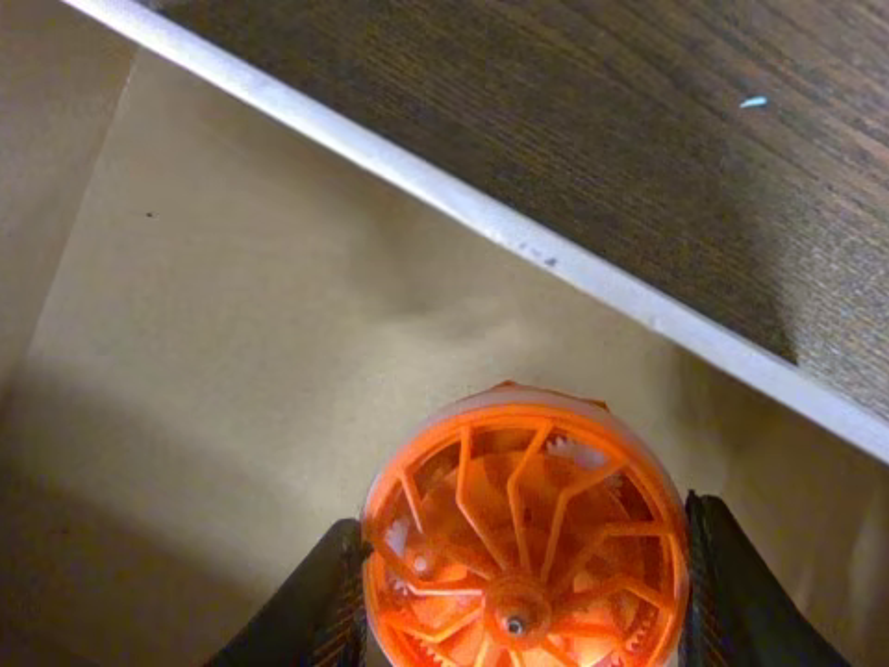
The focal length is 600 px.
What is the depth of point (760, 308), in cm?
14.8
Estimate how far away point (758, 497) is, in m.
0.156
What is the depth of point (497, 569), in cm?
8.3
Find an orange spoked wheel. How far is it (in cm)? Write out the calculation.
Position in the image: (525, 528)
Endpoints: (363, 525), (684, 525)
Size in pixels = 684 - 363 = 321 px
Real size ~ 4.7 cm
Depth = focal length * real size / size in pixels = 600 * 4.7 / 321 = 8.8 cm
